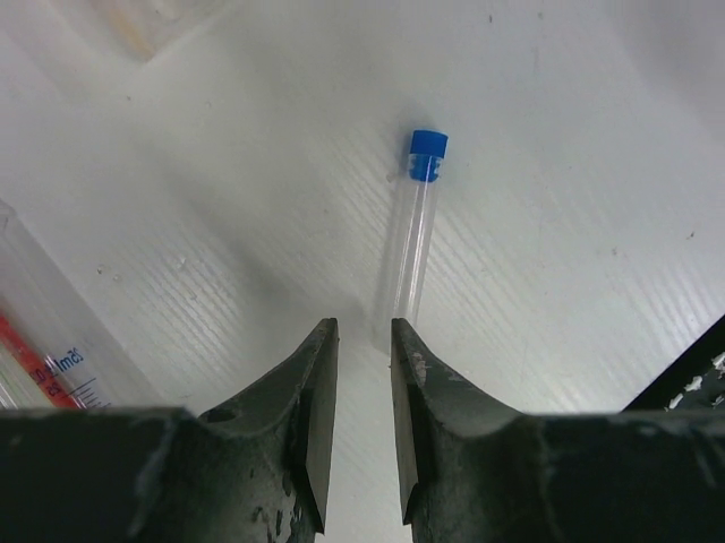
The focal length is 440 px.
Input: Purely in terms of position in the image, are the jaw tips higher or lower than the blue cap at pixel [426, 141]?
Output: lower
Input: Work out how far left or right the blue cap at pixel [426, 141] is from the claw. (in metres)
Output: right: 0.023
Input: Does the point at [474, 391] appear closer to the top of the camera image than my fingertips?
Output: no
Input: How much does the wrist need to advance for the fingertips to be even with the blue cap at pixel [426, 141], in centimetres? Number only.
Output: 5.4
